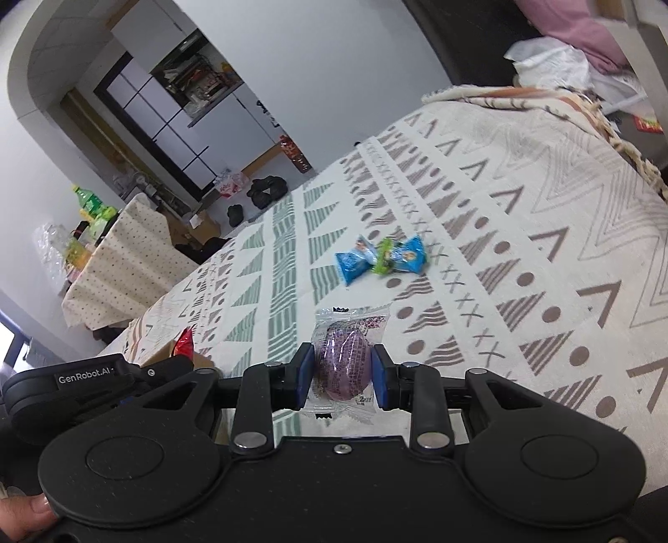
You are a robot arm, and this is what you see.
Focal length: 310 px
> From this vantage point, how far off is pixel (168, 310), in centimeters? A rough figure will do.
71 centimeters
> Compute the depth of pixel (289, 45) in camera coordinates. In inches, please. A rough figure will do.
44 inches
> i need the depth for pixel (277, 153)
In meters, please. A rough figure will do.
2.55 meters
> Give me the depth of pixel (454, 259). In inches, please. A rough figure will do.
12 inches
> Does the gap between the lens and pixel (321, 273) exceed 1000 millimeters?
no
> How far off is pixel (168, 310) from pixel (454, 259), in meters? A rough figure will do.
0.70 meters
